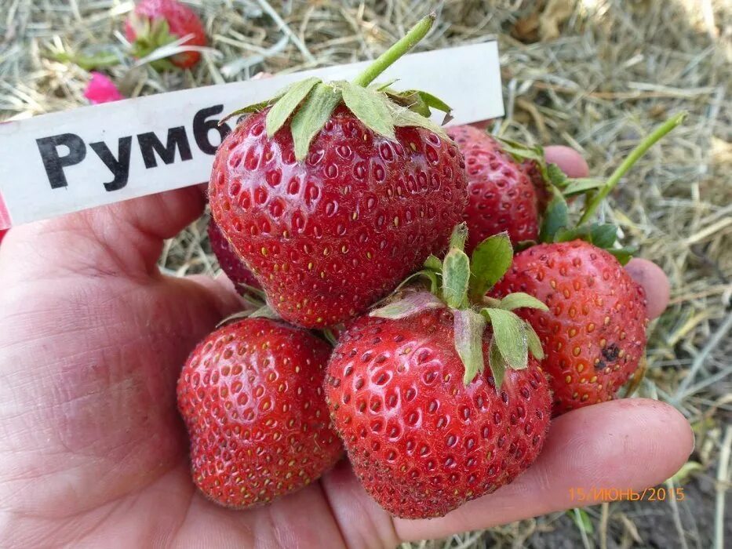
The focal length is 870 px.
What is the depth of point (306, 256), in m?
0.16
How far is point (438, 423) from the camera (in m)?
0.15
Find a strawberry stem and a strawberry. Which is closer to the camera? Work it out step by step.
Strawberry stem: at (630, 164), depth ~ 20.9 cm
Strawberry: at (338, 192), depth ~ 15.1 cm
Depths: 15.1 < 20.9
Closer: strawberry
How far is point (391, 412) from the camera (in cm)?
15.4
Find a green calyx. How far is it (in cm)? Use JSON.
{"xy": [355, 98], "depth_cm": 15.0}
